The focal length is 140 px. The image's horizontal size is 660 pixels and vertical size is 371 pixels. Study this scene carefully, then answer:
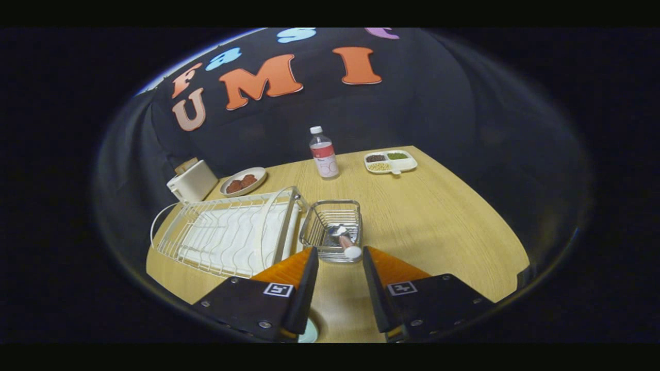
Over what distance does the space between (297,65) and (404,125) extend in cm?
50.9

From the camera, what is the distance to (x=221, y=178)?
61.5 cm

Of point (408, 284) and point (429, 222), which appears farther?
point (429, 222)

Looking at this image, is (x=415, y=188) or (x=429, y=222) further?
(x=415, y=188)

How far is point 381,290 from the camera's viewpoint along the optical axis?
0.222ft

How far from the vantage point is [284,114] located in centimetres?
49.2

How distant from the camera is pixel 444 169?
37.9 centimetres

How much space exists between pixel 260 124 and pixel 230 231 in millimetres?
429

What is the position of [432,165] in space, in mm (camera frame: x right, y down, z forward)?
(344, -63, 412)

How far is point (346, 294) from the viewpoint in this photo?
16.6 centimetres

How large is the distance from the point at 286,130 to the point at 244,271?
20.16 inches

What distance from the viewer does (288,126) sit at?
52.2cm

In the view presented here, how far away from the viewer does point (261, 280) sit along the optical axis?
0.248 ft

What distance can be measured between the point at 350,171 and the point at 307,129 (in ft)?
0.826

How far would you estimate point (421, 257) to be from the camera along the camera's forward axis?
0.610 ft

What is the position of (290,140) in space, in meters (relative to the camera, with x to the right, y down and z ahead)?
(-0.184, -0.181, 0.553)

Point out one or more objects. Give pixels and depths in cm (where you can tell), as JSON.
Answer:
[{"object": "white dish rack", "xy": [231, 232], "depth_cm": 28.8}, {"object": "table", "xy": [438, 227], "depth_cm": 22.3}, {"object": "wire basket", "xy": [332, 230]}, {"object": "pale plate", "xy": [311, 332]}, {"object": "little tray", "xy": [391, 162], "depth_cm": 45.4}, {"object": "bottle", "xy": [324, 153], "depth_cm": 39.5}]
